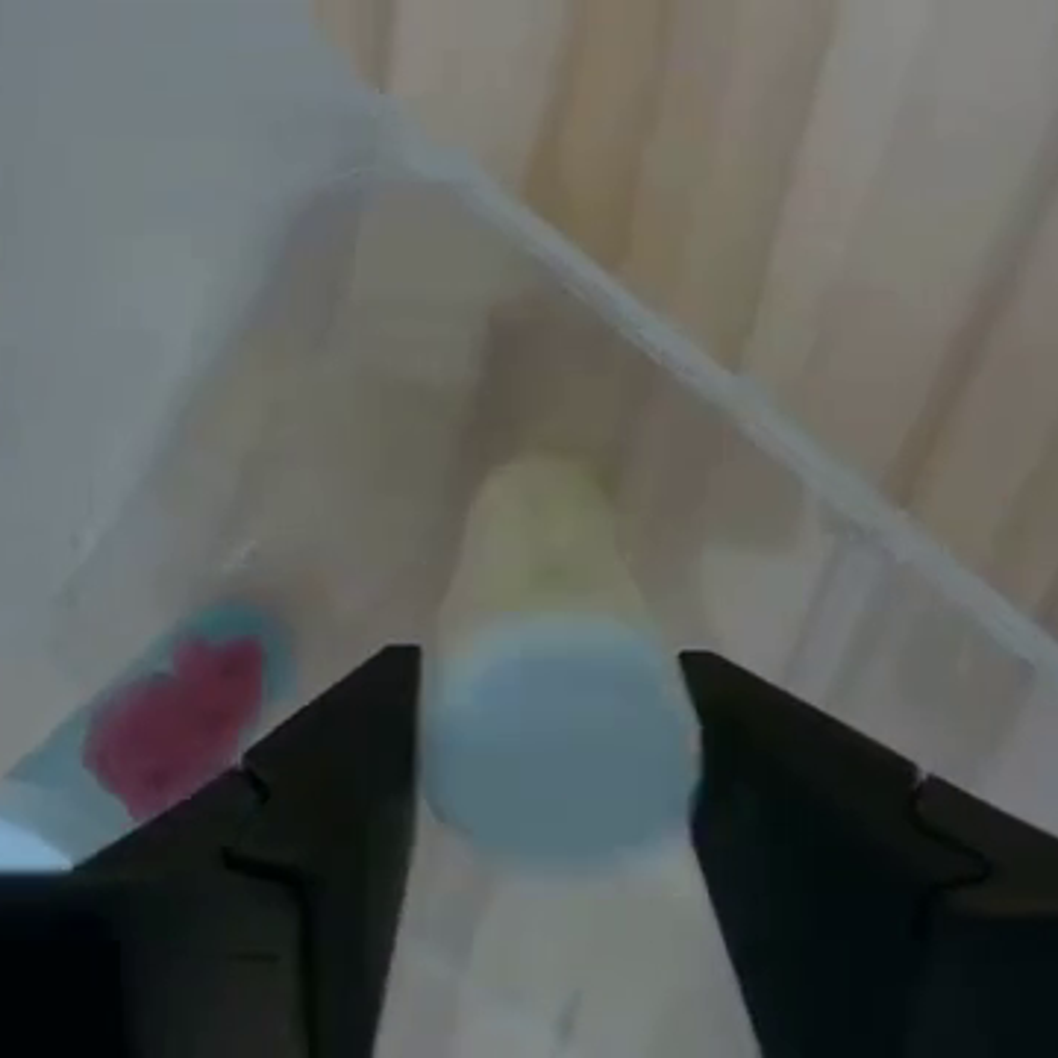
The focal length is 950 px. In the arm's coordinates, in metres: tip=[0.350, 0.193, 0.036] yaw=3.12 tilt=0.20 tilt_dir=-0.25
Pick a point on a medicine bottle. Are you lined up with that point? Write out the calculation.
Medicine bottle: at (548, 633)
Spot straight below the gripper: (567, 703)
Gap right in the image ~ 0.000 m
Gap up in the image ~ 0.016 m
Image right, in the arm's axes = (cos(yaw), sin(yaw)) = (cos(3.12), sin(3.12)) = (-1.000, 0.022)
Image up, in the arm's axes = (-sin(yaw), cos(yaw)) = (-0.022, -1.000)
Move = gap right * image right + gap up * image up = 0.000 * (-1.000, 0.022) + 0.016 * (-0.022, -1.000) = (0.000, -0.016) m
Target = tip + move = (0.350, 0.193) + (0.000, -0.016) = (0.350, 0.177) m
Distance to move = sqrt(0.000**2 + (-0.016)**2) = 0.016 m
Lined up (within 0.02 m)? 0.016 < 0.02, so yes
